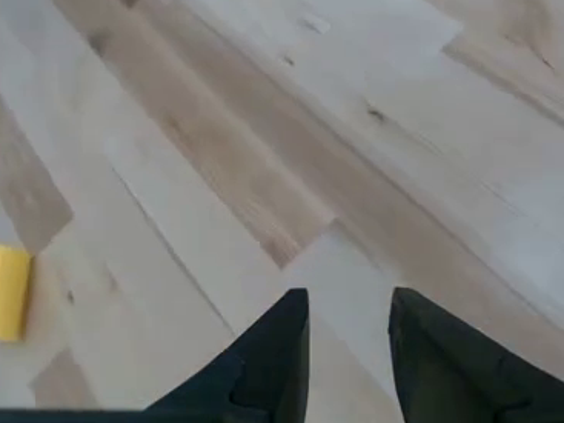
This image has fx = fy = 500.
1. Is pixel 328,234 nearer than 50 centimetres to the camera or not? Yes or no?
Yes
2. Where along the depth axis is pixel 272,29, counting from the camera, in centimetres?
34.6
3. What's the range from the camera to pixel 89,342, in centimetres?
32.2
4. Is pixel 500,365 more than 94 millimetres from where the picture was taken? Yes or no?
No
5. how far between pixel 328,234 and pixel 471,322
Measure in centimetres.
8.9
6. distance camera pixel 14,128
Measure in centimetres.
42.5
